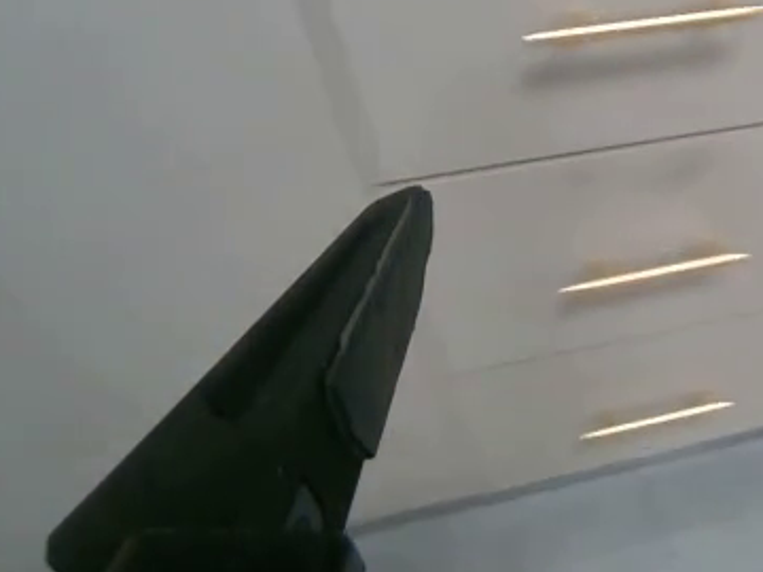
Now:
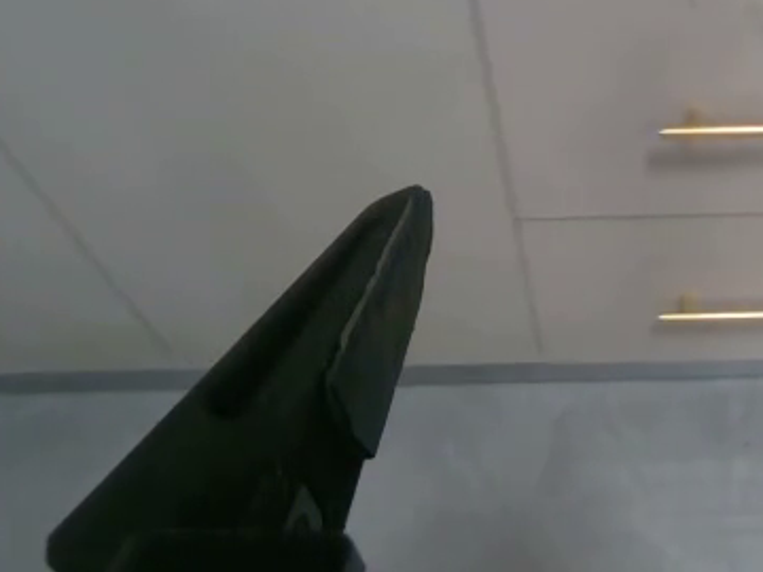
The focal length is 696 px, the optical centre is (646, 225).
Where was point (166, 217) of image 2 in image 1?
[72, 452]
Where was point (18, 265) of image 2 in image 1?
out of view
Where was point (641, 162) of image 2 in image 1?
[550, 312]
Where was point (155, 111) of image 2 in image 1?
[58, 359]
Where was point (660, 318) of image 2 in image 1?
[583, 438]
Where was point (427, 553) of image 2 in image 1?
out of view
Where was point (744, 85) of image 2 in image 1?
[635, 236]
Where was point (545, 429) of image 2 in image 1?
[495, 562]
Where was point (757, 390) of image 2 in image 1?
[686, 478]
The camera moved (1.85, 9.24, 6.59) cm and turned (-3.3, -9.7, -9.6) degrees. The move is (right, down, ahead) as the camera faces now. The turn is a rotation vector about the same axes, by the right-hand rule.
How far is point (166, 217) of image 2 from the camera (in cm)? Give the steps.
Match in image 1: (72, 452)
Lens distortion: small
With the camera's turn undone = (72, 452) rotated by (3.3, 9.7, 9.6) degrees = (230, 309)
Parallax in y = 309 - 217 = 92 px
Pixels from centre = 309 - 225 = 84 px
Depth = (focal length × move down - pixels from centre × move ahead) / parallax = (696 × 9.24 - 84 × 6.59) / 92 = (6431.04 - 553.56) / 92 = 5877.48 / 92 = 63.9 cm
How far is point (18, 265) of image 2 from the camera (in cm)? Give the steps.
Match in image 1: out of view, so can't triangulate
Depth by eye ≈ 66.3 cm
